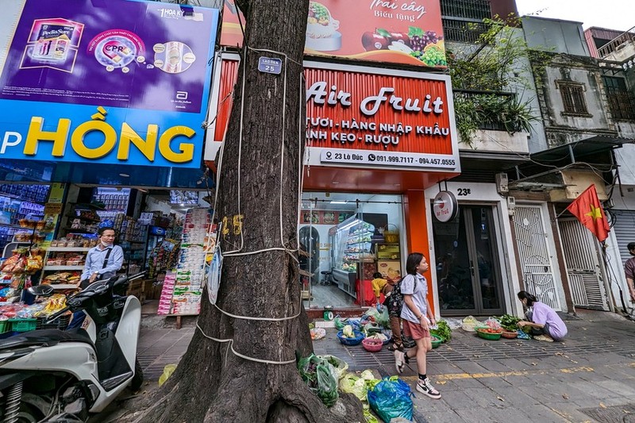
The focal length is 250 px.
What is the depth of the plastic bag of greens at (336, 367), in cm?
299.0
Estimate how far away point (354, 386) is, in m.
2.850
